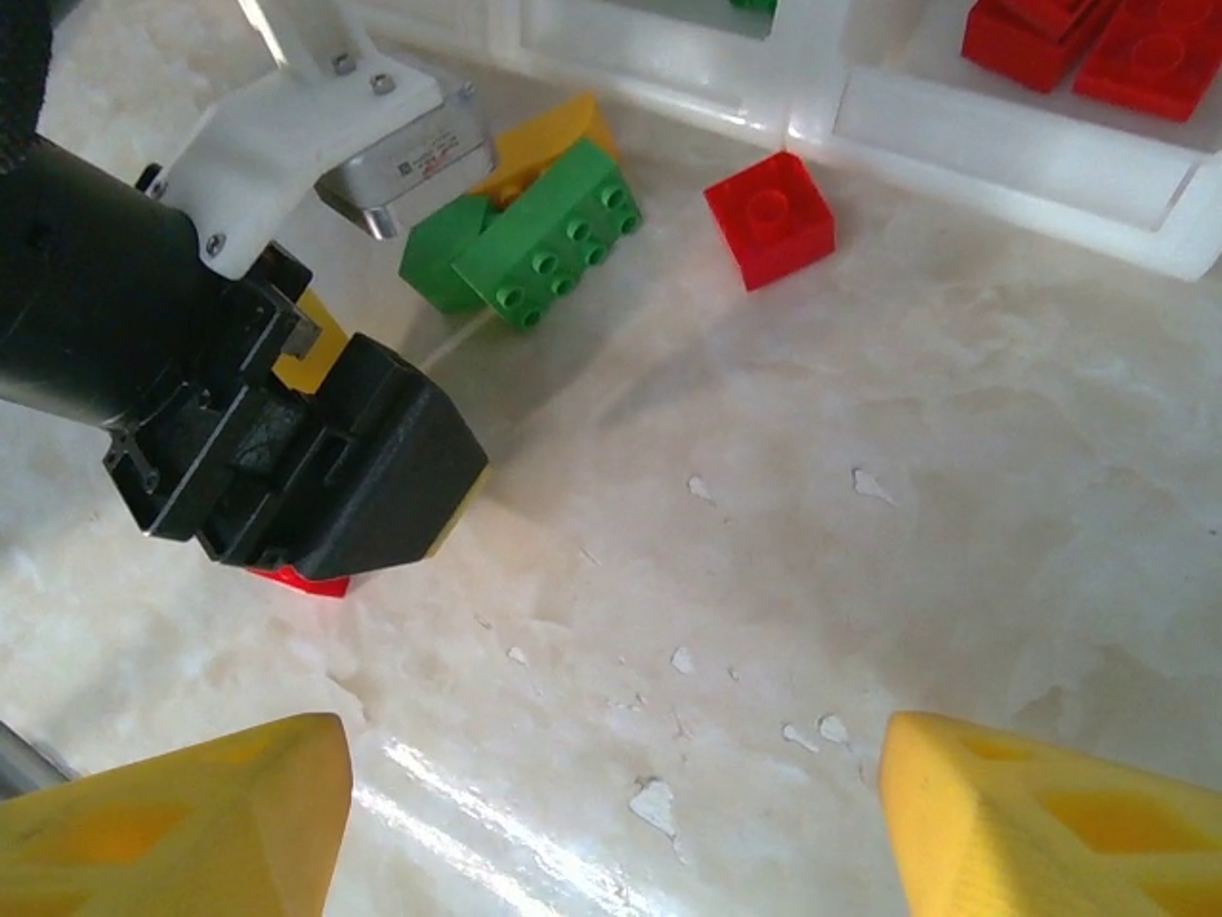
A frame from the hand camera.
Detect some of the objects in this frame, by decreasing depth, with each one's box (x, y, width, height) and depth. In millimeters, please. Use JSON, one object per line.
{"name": "green toy block", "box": [399, 195, 97, 118], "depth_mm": 262}
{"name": "yellow toy block", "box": [470, 94, 149, 116], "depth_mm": 262}
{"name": "green toy block", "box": [454, 139, 188, 192], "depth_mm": 253}
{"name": "red toy block", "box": [705, 153, 131, 137], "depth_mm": 237}
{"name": "red toy block", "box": [962, 0, 157, 94], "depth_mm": 231}
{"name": "white plastic bin", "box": [370, 0, 852, 279], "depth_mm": 212}
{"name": "red toy block", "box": [1073, 0, 149, 122], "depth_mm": 210}

